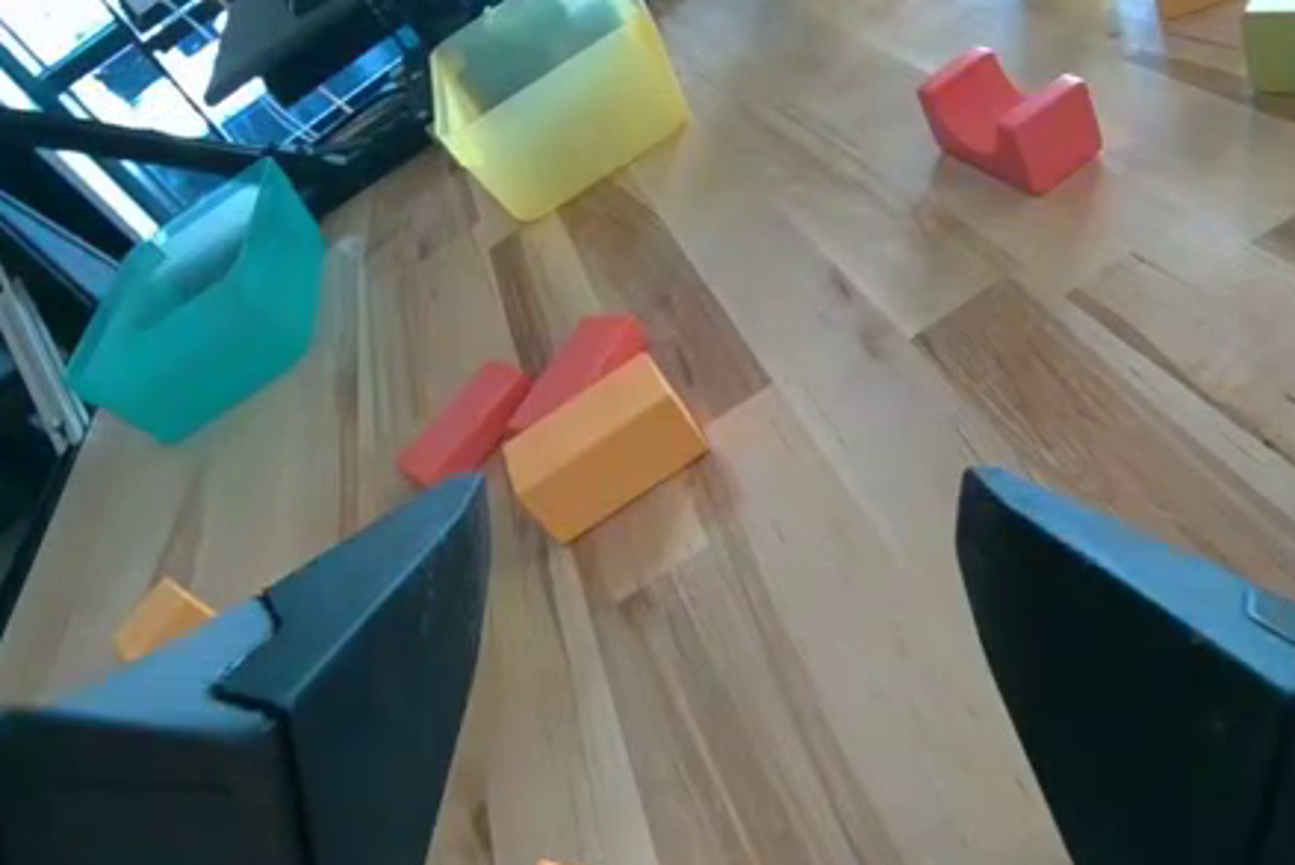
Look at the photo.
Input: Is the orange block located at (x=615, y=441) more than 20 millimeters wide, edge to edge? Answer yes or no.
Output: Yes.
